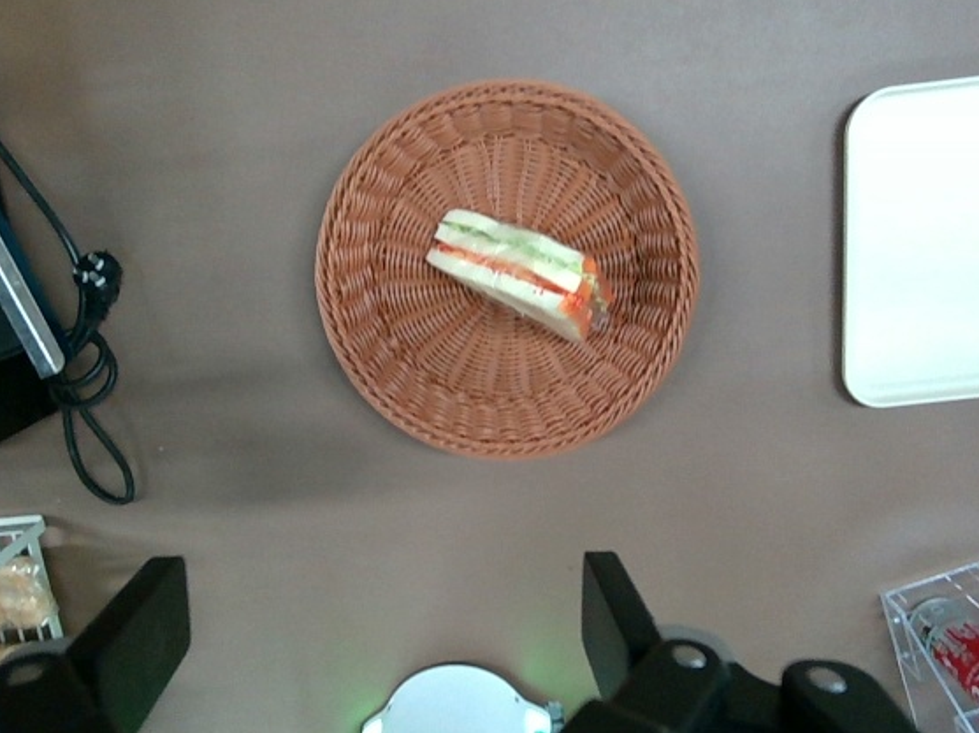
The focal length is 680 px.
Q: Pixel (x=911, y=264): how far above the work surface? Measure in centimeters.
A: 0.0 cm
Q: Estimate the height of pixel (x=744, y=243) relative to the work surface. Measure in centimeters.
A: 0.0 cm
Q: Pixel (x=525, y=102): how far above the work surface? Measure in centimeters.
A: 5.0 cm
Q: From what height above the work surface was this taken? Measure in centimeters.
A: 57.8 cm
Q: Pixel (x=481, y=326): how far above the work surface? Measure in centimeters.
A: 1.5 cm
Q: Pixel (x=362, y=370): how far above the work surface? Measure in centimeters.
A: 5.5 cm
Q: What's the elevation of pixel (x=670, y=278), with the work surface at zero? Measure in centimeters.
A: 4.5 cm
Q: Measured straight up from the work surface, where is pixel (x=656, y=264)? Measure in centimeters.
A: 3.1 cm
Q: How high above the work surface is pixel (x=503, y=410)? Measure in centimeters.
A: 2.6 cm
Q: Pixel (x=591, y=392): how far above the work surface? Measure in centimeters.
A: 3.3 cm
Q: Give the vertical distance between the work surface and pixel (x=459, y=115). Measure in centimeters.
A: 4.4 cm
